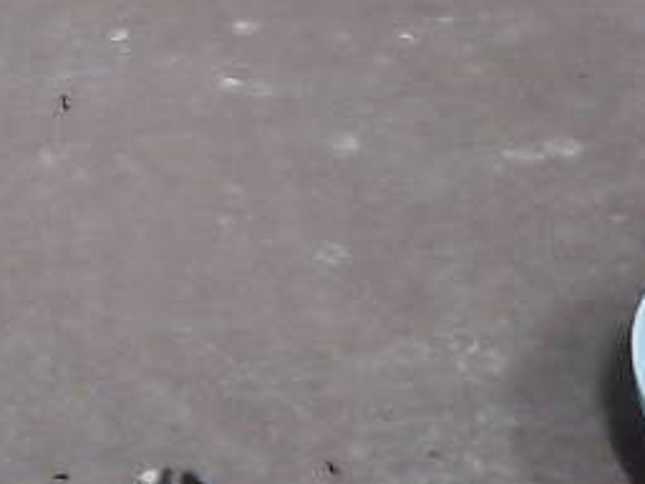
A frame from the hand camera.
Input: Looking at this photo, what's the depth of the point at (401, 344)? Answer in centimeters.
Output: 36.1 cm
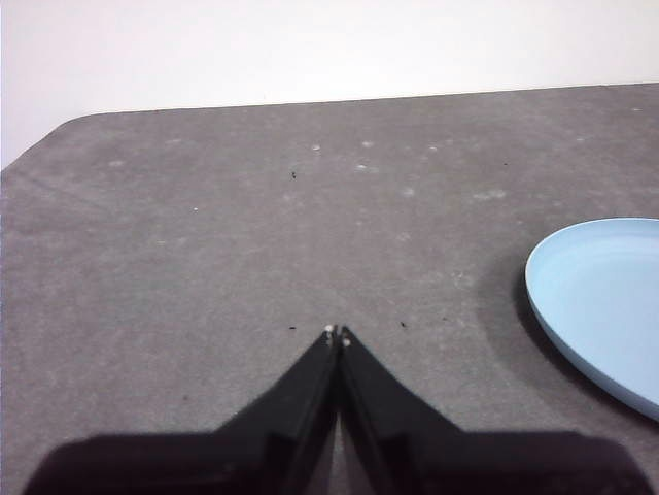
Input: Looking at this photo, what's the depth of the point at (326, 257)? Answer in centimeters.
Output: 37.9 cm
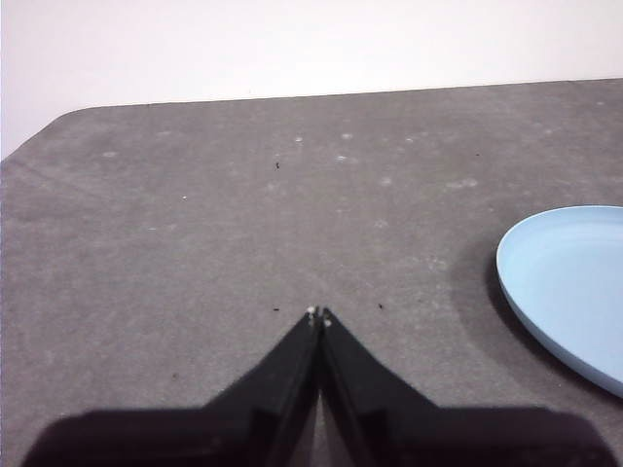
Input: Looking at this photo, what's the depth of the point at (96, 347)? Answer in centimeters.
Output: 28.5 cm
